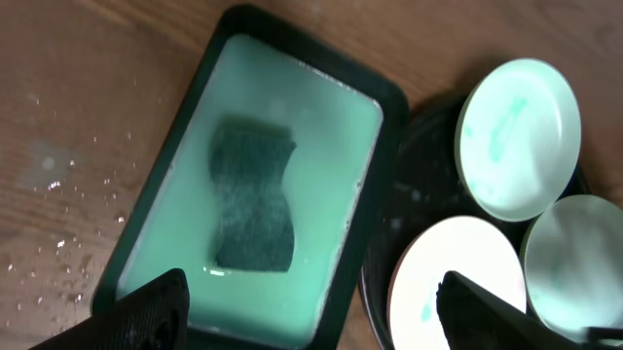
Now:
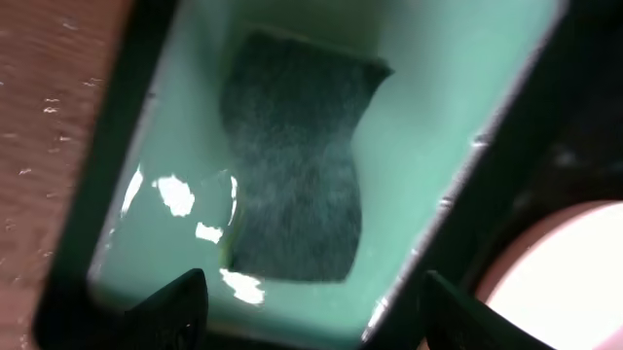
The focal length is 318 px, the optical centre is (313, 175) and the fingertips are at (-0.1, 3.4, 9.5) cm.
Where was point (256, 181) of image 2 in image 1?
[229, 208]
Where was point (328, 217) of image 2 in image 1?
[272, 227]
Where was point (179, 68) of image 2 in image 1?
[187, 153]
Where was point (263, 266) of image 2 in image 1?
[235, 260]
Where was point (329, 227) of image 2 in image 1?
[273, 234]
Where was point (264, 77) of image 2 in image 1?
[232, 151]
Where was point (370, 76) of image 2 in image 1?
[286, 147]
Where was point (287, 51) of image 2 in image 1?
[243, 139]
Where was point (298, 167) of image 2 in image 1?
[252, 196]
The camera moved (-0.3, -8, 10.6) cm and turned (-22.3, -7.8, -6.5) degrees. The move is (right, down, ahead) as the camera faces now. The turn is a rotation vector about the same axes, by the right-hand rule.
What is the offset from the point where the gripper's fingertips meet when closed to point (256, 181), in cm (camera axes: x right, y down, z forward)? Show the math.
Same point in image 1: (229, 208)
Lens distortion: small
Corrected for the turn = (229, 208) rotated by (22.3, 7.8, 6.5) degrees = (276, 75)
Disparity in y = 75 − 181 = -106 px
Pixels from centre = 75 − 175 = -100 px
Depth = (focal length × move down − pixels from centre × move ahead) / disparity = (318 × (-8) − (-100) × 10.6) / (-106) = (-2544 − (-1060)) / (-106) = -1484 / (-106) = 14.0 cm
Right of the camera = (x − centre x) × depth / focal length = (256 − 313) × 14.0 / 318 = -2.5 cm
Down from the camera = (y − centre y) × depth / focal length = (181 − 175) × 14.0 / 318 = 0.3 cm
Offset = (right, down, depth) − fingertips = (-2.5, 0.3, 14.0) − (-0.1, 3.4, 9.5) = (-2.4, -3.1, 4.5) cm
Would closing now pinch that exact spot? no
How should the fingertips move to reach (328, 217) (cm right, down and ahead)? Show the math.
Same point in image 1: (272, 227)
Lens distortion: small
Corrected for the turn = (272, 227) rotated by (22.3, 7.8, 6.5) degrees = (317, 99)
Disparity in y = 99 − 217 = -118 px
Pixels from centre = 99 − 175 = -76 px
Depth = (focal length × move down − pixels from centre × move ahead) / disparity = (318 × (-8) − (-76) × 10.6) / (-118) = (-2544 − (-805.6)) / (-118) = -1738.4 / (-118) = 14.7 cm
Right of the camera = (x − centre x) × depth / focal length = (328 − 313) × 14.7 / 318 = 0.7 cm
Down from the camera = (y − centre y) × depth / focal length = (217 − 175) × 14.7 / 318 = 1.9 cm
Offset = (right, down, depth) − fingertips = (0.7, 1.9, 14.7) − (-0.1, 3.4, 9.5) = (0.8, -1.5, 5.2) cm
Would closing now pinch that exact spot? no
